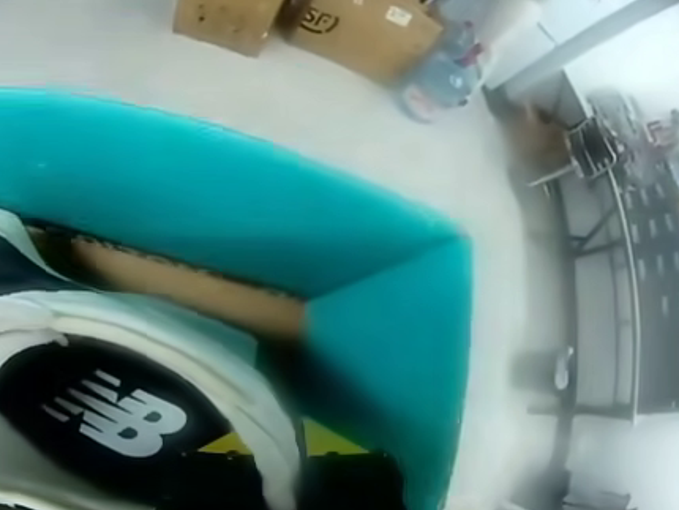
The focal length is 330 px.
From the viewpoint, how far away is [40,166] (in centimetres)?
9.2

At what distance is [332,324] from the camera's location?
20.2 cm

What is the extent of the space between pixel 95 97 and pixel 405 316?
143mm

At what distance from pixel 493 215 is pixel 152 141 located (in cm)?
196.0

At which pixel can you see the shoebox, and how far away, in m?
(188, 183), 0.108 m

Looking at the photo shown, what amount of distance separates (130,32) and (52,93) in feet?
5.191

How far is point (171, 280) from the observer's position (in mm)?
199

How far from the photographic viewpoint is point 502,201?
1.890 m

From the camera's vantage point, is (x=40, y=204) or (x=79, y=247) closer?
(x=40, y=204)

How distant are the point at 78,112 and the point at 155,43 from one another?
4.915 feet

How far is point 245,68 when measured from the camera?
4.041 feet

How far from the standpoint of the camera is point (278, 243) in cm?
15.2

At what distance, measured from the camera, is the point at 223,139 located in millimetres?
86

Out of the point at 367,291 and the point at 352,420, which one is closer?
the point at 352,420

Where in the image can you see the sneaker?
(93, 405)

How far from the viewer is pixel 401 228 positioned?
125mm

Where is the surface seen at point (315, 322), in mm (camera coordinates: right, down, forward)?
(-17, 46, 226)

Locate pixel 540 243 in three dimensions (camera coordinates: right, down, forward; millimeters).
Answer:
(1425, -121, 2045)

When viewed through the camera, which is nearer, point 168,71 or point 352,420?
point 352,420
